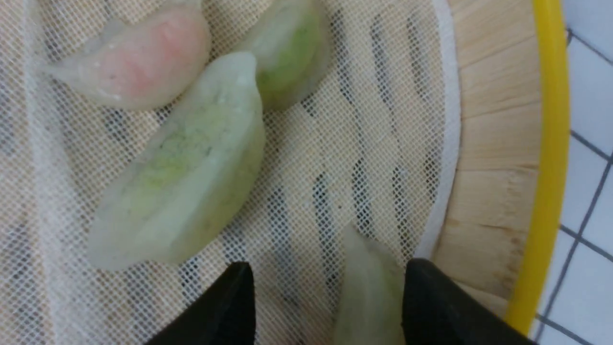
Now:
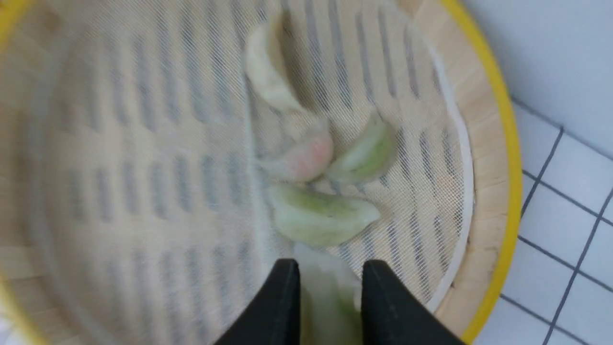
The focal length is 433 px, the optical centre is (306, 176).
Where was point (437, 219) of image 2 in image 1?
[400, 170]
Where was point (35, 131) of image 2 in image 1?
out of view
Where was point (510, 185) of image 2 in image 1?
[544, 109]
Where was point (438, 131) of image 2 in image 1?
[405, 13]
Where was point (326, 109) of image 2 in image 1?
out of view
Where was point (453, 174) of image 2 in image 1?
[426, 92]
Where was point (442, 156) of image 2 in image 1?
[409, 60]
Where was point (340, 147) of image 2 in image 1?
[225, 40]
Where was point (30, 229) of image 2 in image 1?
out of view
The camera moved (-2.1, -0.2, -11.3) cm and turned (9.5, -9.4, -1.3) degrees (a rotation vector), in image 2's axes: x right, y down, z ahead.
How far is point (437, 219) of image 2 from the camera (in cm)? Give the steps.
Same point in image 1: (400, 170)
Lens distortion: small
Corrected for the turn = (400, 170) rotated by (-9.5, 9.4, 1.3) degrees = (479, 247)
Parallax in x = 479 - 437 = 42 px
Pixels from centre = 479 - 306 = 173 px
Depth = (focal length * move right - pixels from centre * move ahead) / parallax = (433 * (-2.1) - 173 * (-11.3)) / 42 = (-909.3 - (-1954.9)) / 42 = 1045.6 / 42 = 24.9 cm
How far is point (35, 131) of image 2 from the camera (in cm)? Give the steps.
Same point in image 1: out of view, so can't triangulate
Depth by eye ≈ 23.2 cm
